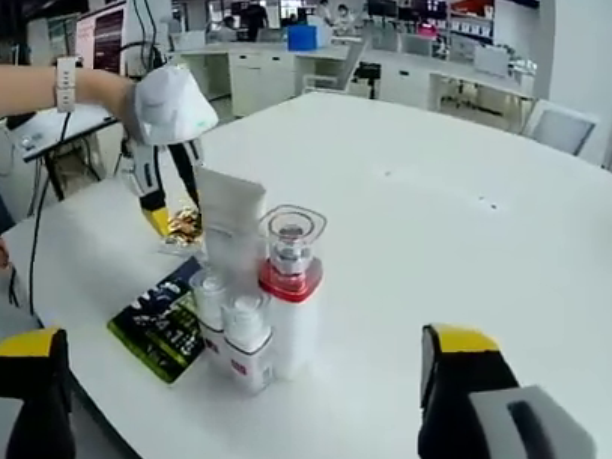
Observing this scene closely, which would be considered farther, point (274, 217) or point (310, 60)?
point (310, 60)

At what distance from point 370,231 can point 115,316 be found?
1.180 feet

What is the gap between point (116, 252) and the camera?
15.55 inches

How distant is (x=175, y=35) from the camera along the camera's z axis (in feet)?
10.018

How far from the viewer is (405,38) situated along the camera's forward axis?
3.190m

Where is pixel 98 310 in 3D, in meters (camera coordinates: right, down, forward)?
(-0.238, 0.105, 0.309)

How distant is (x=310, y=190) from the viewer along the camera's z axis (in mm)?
553

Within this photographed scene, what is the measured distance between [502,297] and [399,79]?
2.147 meters

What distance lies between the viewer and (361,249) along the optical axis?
0.430 metres

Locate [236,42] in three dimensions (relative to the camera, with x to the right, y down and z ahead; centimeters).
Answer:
(-77.6, -226.9, 332.1)

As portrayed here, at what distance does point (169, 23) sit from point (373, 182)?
163.93 inches

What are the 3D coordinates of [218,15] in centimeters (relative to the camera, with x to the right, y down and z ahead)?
(-139.5, -372.5, 447.9)

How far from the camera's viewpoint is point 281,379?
0.273 m

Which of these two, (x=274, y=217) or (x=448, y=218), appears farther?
(x=448, y=218)

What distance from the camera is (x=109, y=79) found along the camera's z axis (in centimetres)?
25.0

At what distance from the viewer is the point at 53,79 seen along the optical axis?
8.42 inches

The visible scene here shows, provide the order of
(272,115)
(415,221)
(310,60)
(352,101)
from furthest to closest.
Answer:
1. (310,60)
2. (352,101)
3. (272,115)
4. (415,221)

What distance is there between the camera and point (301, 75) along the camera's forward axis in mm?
2562

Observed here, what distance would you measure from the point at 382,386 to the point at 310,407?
0.070m

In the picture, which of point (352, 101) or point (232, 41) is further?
point (232, 41)

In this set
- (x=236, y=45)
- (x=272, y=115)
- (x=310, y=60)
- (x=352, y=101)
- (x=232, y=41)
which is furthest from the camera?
(x=232, y=41)

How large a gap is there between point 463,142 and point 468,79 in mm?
1598

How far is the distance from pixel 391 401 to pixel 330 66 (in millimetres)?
2891
